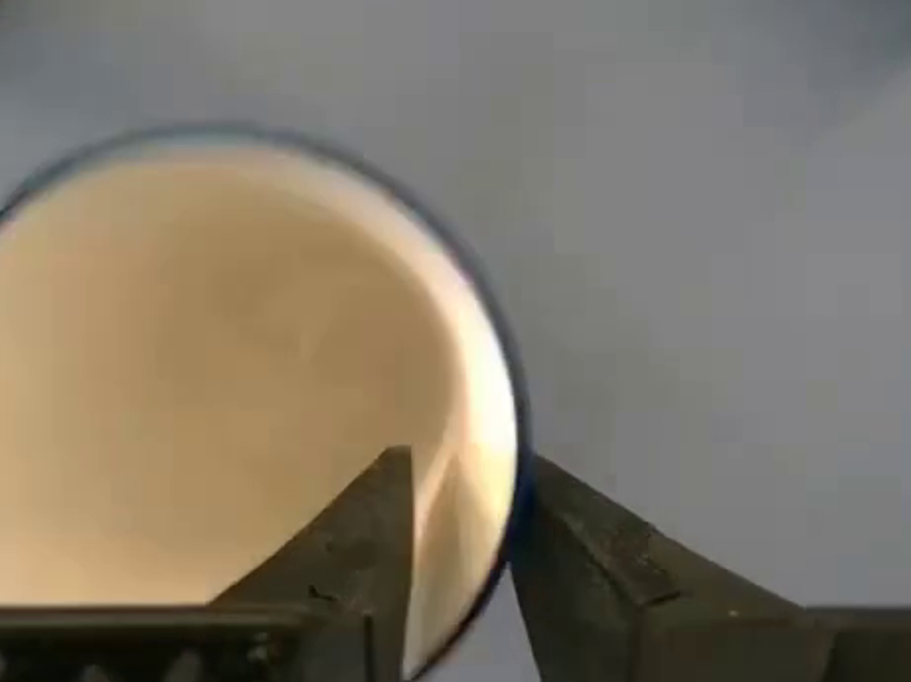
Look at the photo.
Distance of the white mug at <212, 323> from the lens?

Around 128 millimetres.

To point my fingers straight at the white mug at <212, 323>, up or down in my image?

Up.

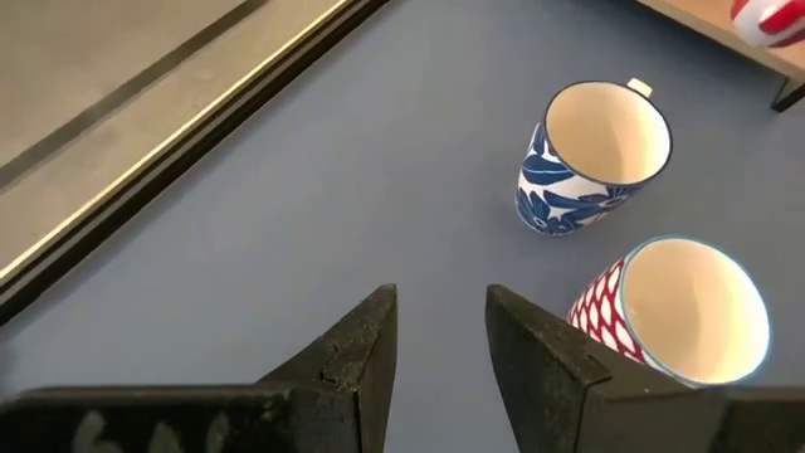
Distance of the red-and-white patterned mug at <672, 307> from the lens?

Around 276 millimetres.

To point my fingers straight at the red-and-white patterned mug at <672, 307>, up or down in my image?

Down.

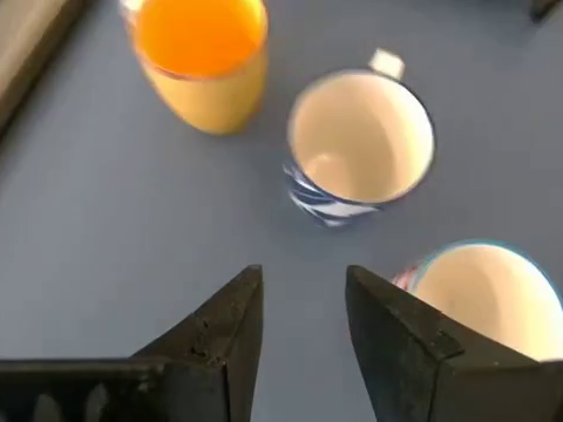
Distance of the blue-flowered mug at <476, 279> from the lens?

Around 234 millimetres.

To point my fingers straight at the orange mug at <198, 39>, up or down in my image?

Up.

